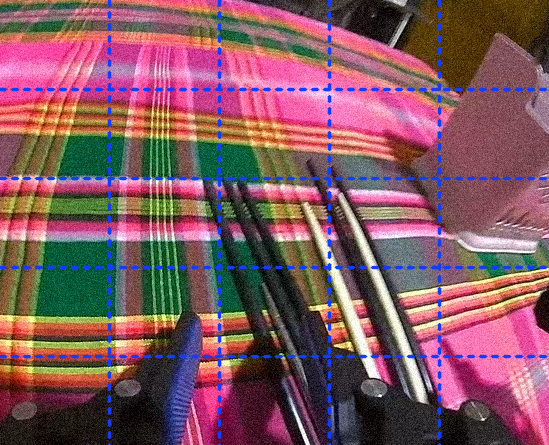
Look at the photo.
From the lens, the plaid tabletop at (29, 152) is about 156 mm away.
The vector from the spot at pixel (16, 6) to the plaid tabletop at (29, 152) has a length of 295 mm.
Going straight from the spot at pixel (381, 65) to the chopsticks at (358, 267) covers 386 mm.
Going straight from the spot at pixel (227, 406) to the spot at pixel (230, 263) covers 65 mm.
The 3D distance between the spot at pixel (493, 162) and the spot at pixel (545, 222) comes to 106 mm.
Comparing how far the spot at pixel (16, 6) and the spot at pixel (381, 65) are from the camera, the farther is the spot at pixel (381, 65).
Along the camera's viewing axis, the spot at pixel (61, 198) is 147 mm out.
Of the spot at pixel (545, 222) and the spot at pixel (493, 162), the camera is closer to the spot at pixel (493, 162).
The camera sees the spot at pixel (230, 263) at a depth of 160 mm.
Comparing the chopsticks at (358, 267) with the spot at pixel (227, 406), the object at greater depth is the chopsticks at (358, 267).
